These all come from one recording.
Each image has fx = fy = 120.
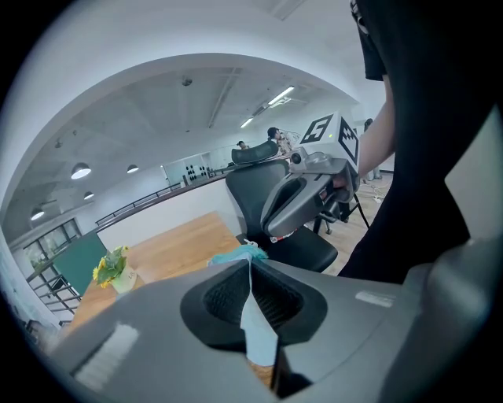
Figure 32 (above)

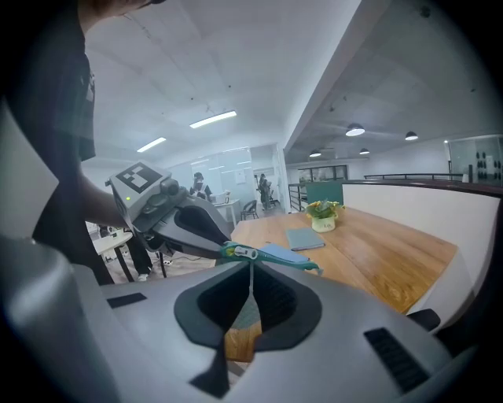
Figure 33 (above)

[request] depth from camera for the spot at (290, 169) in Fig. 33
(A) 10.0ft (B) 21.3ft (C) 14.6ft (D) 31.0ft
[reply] (C) 14.6ft
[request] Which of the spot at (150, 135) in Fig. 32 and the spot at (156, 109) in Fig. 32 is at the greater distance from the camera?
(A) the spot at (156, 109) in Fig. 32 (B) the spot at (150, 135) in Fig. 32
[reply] (B) the spot at (150, 135) in Fig. 32
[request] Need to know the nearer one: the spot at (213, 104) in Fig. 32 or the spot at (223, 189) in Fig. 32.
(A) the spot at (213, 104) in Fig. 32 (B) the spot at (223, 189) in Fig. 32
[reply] (B) the spot at (223, 189) in Fig. 32
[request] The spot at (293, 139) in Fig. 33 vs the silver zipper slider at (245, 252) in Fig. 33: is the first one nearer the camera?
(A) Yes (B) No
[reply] (B) No
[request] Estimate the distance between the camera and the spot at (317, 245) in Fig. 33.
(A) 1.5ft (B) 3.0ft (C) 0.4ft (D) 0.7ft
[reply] (A) 1.5ft
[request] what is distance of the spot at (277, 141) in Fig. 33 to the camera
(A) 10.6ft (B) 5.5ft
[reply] (A) 10.6ft
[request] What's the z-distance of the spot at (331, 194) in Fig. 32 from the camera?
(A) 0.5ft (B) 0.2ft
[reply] (A) 0.5ft
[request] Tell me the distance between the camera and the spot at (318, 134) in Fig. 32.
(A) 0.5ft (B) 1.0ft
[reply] (A) 0.5ft
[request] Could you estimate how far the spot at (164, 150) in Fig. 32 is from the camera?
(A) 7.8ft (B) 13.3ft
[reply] (B) 13.3ft
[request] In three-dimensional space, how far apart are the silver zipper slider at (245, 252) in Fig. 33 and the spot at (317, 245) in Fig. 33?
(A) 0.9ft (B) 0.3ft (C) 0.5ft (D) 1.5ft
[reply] (D) 1.5ft
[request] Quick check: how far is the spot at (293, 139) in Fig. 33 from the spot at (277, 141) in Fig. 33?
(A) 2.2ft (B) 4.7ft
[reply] (A) 2.2ft
